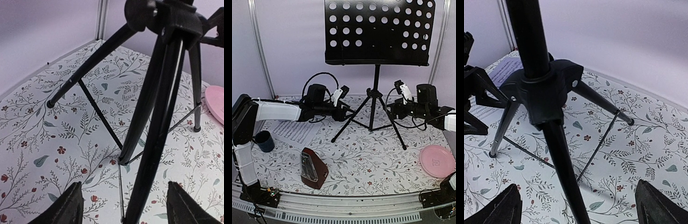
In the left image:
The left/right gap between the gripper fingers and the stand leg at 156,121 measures 0.8 in to the right.
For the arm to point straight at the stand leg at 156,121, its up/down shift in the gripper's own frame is 1.5 in up.
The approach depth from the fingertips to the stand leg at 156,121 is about 0.9 in.
